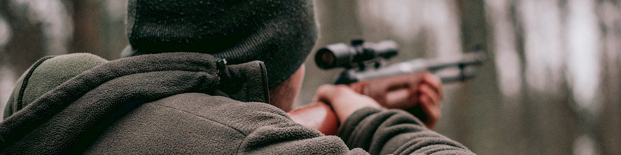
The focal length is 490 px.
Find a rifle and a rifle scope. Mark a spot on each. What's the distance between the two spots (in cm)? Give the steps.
Rifle: pixel (377, 74), depth ~ 100.7 cm
Rifle scope: pixel (353, 53), depth ~ 94.2 cm
Difference across the image ~ 6.7 cm
Depth difference = 100.7 - 94.2 = 6.5 cm
Distance = sqrt(difference across the image**2 + depth difference**2) = sqrt(6.7**2 + 6.5**2) = 9.3 cm
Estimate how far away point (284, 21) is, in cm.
61.3
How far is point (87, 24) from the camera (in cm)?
85.7
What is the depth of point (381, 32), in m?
1.367
